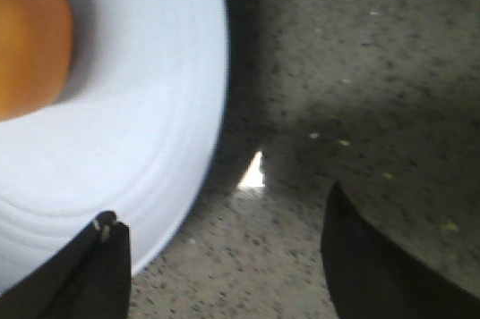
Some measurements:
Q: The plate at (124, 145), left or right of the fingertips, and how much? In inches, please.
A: 1.8 in left
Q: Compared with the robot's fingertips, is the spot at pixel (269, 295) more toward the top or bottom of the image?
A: bottom
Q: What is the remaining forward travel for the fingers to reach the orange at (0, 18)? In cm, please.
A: 6.5 cm
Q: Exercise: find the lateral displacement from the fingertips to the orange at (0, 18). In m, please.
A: 0.081 m left
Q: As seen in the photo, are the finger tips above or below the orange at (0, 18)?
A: below
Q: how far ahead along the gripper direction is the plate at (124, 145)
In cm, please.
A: 8.6 cm
